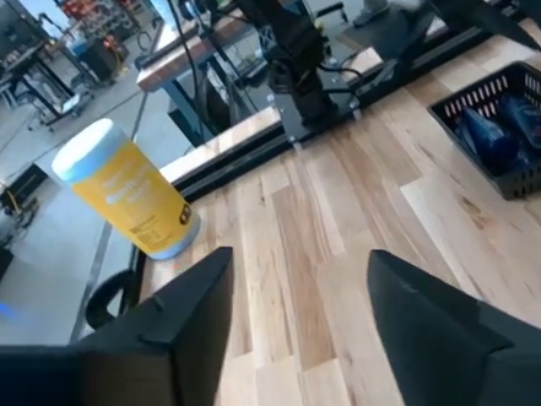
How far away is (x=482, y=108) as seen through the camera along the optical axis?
0.48 m

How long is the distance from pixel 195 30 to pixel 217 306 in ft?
5.64

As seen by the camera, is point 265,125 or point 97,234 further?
point 97,234

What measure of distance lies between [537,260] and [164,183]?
1.570ft

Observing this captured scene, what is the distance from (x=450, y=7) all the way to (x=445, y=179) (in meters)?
0.19

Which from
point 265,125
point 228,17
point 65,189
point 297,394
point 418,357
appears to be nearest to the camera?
point 418,357

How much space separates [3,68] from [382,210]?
5806 mm

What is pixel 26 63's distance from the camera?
4907 millimetres

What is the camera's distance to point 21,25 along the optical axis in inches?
187.57

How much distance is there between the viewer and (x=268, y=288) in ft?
1.59

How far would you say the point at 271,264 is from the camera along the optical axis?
1.674 ft

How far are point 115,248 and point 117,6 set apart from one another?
3894 millimetres

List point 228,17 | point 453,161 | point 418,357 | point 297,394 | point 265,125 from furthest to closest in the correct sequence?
point 228,17 → point 265,125 → point 453,161 → point 297,394 → point 418,357

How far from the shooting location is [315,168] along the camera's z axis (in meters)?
0.60

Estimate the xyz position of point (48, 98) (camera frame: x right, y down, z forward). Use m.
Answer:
(-3.020, -1.416, 5.337)

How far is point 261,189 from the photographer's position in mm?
634

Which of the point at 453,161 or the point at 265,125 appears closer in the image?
the point at 453,161

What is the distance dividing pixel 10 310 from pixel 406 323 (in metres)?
3.39

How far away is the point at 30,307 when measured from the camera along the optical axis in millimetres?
2681

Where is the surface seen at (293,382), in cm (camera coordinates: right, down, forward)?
(2.3, 17.5, 38.6)

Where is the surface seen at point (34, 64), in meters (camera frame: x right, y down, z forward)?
(-3.072, -1.806, 5.108)

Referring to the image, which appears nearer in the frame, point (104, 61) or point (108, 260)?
point (108, 260)

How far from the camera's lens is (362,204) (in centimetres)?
50.2
